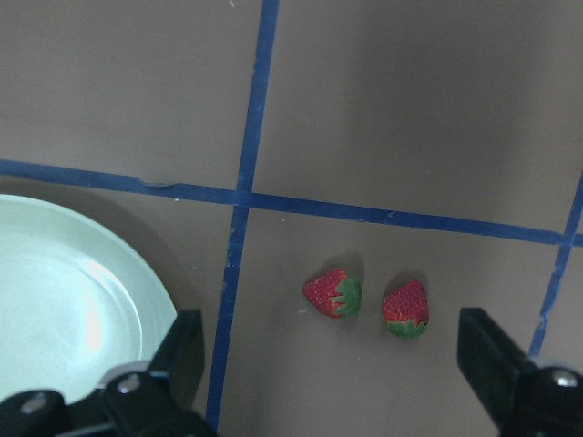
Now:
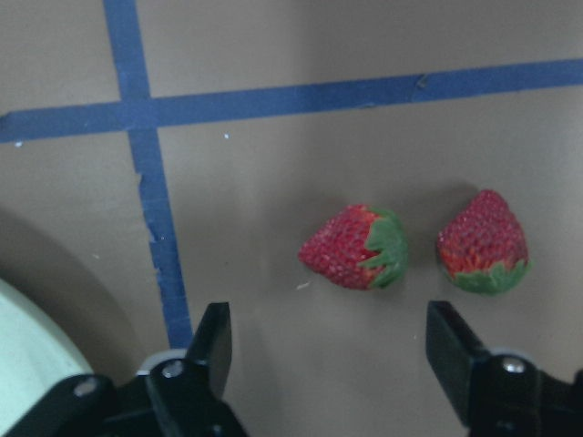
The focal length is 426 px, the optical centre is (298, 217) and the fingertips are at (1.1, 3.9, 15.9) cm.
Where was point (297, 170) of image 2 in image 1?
[314, 244]
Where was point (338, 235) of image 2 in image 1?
[324, 281]
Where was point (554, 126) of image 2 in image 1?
[458, 252]
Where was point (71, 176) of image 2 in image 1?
[196, 222]
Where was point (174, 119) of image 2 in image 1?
[259, 205]
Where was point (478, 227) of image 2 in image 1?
[404, 298]
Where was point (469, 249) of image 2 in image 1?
[397, 309]
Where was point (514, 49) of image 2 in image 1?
[443, 209]
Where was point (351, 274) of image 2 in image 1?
[324, 303]
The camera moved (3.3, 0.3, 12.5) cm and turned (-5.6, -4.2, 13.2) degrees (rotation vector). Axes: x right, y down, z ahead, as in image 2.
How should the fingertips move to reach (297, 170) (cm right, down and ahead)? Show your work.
In image 1: (314, 244)
Lens distortion: small
With the camera's turn undone = (314, 244) rotated by (5.6, 4.2, -13.2) degrees = (346, 195)
Parallax in x = 346 − 297 = 49 px
Pixels from centre = 346 − 298 = 48 px
Depth = (focal length × move right − pixels from centre × move ahead) ÷ parallax = (426 × 3.3 − 48 × 12.5) ÷ 49 = (1405.8 − 600) ÷ 49 = 805.8 ÷ 49 = 16.4 cm
Right of the camera = (x − centre x) × depth ÷ focal length = (297 − 298) × 16.4 ÷ 426 = 0.0 cm
Down from the camera = (y − centre y) × depth ÷ focal length = (170 − 217) × 16.4 ÷ 426 = -1.8 cm
Offset = (right, down, depth) − fingertips = (0.0, -1.8, 16.4) − (1.1, 3.9, 15.9) = (-1.1, -5.7, 0.5) cm
Between the fingers? no
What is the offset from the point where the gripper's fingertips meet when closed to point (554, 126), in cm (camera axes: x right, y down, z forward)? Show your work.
In image 1: (458, 252)
Lens distortion: small
With the camera's turn undone = (458, 252) rotated by (5.6, 4.2, -13.2) degrees = (494, 169)
Parallax in x = 494 − 554 = -60 px
Pixels from centre = 494 − 298 = 196 px
Depth = (focal length × move right − pixels from centre × move ahead) ÷ parallax = (426 × 3.3 − 196 × 12.5) ÷ (-60) = (1405.8 − 2450) ÷ (-60) = -1044.2 ÷ (-60) = 17.4 cm
Right of the camera = (x − centre x) × depth ÷ focal length = (554 − 298) × 17.4 ÷ 426 = 10.5 cm
Down from the camera = (y − centre y) × depth ÷ focal length = (126 − 217) × 17.4 ÷ 426 = -3.7 cm
Offset = (right, down, depth) − fingertips = (10.5, -3.7, 17.4) − (1.1, 3.9, 15.9) = (9.4, -7.6, 1.5) cm
Between the fingers? no
